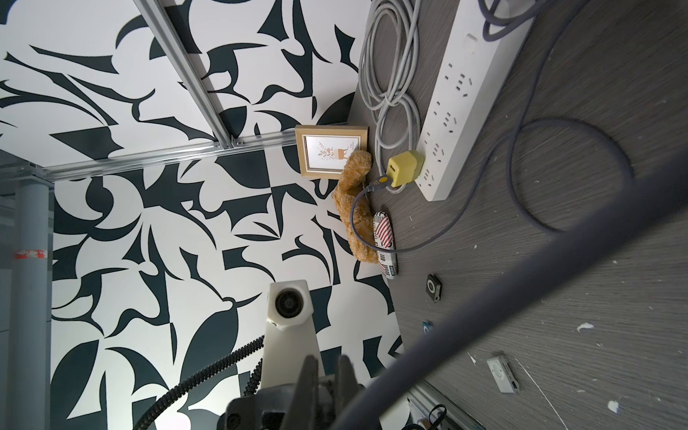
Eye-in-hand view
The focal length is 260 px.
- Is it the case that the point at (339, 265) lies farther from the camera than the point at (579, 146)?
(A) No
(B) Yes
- (B) Yes
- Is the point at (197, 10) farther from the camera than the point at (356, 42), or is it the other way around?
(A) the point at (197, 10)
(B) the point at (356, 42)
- (B) the point at (356, 42)
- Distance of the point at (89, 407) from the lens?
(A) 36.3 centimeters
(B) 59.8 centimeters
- (B) 59.8 centimeters
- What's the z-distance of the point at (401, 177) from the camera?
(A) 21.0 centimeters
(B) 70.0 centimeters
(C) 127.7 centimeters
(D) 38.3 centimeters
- (D) 38.3 centimeters
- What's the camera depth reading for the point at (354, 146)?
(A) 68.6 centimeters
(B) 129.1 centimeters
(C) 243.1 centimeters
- (A) 68.6 centimeters
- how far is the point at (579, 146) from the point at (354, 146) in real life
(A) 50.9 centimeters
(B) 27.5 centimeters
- (A) 50.9 centimeters
